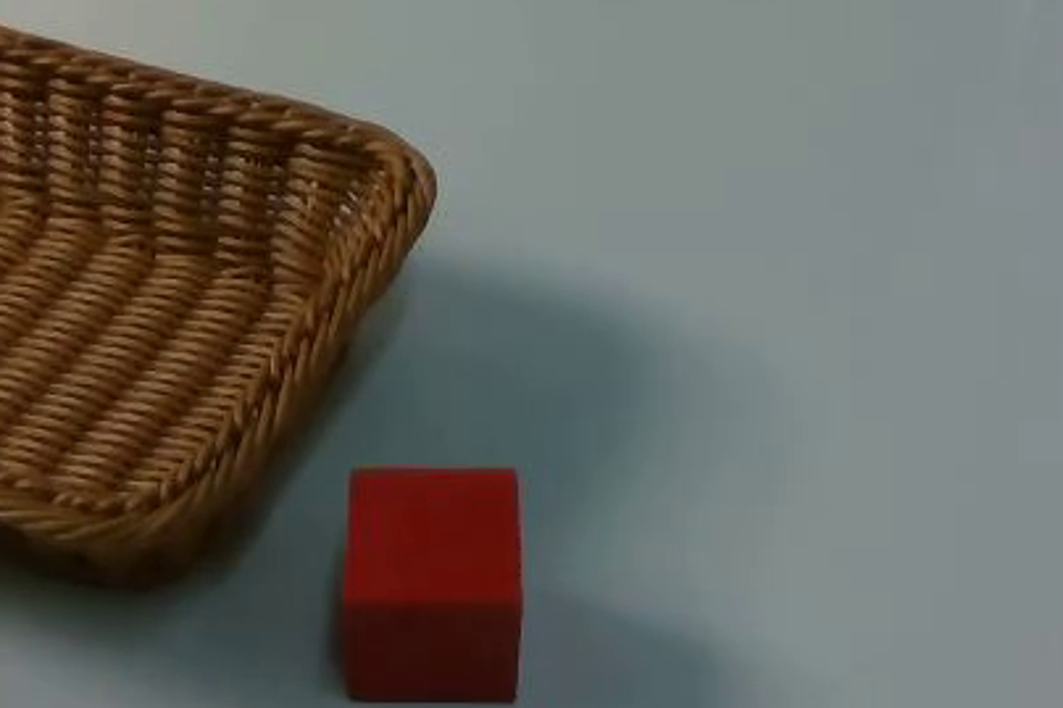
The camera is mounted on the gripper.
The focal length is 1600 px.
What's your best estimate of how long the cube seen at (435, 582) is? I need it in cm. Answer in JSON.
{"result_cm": 6.7}

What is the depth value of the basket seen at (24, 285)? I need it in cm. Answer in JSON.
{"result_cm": 59.9}

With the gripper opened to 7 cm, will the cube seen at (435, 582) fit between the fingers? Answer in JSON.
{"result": true}

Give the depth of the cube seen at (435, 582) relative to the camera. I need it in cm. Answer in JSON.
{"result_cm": 43.8}

